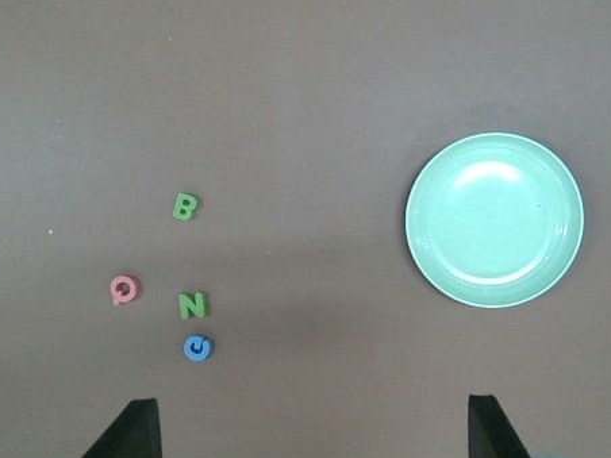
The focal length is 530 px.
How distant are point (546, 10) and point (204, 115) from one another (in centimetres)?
41.2

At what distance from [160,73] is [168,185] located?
0.134m

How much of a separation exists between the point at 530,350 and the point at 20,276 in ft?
2.088

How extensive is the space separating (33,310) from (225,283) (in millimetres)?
254

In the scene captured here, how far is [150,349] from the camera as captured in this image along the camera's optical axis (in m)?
0.675

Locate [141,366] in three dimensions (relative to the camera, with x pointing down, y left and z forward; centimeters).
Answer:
(17.3, 20.5, 67.9)

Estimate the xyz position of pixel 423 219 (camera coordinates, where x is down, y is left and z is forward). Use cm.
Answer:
(-1.1, -13.7, 59.7)

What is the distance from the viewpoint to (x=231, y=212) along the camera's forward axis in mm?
640

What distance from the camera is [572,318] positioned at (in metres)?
0.589

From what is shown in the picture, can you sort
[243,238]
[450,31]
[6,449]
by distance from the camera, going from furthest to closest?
[6,449]
[243,238]
[450,31]

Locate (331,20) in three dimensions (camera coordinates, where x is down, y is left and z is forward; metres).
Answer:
(-0.241, -0.031, 0.597)

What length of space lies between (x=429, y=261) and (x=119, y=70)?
433 millimetres

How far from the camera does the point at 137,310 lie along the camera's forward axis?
2.204 feet

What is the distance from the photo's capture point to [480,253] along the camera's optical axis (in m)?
0.597

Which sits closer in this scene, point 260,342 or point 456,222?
point 456,222

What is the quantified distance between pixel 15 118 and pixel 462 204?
0.555 m

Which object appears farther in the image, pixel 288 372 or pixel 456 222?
pixel 288 372

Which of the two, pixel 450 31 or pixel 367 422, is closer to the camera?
pixel 450 31

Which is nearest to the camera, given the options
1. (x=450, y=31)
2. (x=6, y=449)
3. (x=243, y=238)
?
(x=450, y=31)

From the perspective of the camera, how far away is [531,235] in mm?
585

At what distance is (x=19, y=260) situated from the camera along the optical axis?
68.8 cm

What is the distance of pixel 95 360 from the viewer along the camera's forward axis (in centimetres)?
68.7

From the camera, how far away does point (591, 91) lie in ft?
1.835
